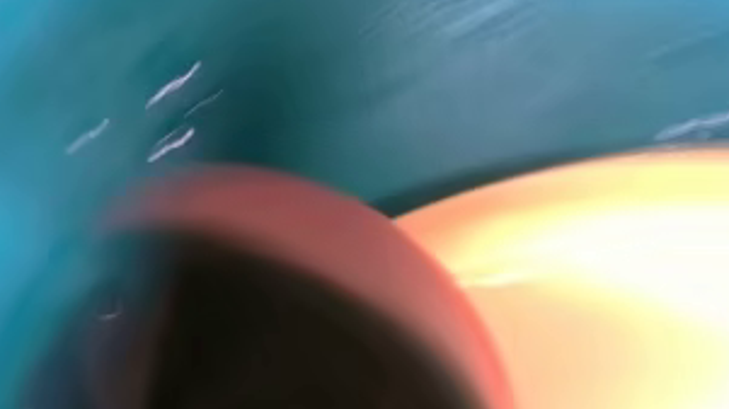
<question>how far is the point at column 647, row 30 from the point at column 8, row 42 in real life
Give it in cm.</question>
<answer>~9.7 cm.</answer>
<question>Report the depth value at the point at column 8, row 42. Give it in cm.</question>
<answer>~11.9 cm.</answer>
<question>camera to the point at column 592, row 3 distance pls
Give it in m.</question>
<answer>~0.126 m.</answer>
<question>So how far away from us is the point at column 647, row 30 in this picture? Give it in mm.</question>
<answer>~127 mm.</answer>
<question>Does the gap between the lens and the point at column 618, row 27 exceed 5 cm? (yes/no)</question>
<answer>Yes.</answer>
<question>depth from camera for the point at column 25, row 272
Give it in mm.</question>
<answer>~124 mm.</answer>
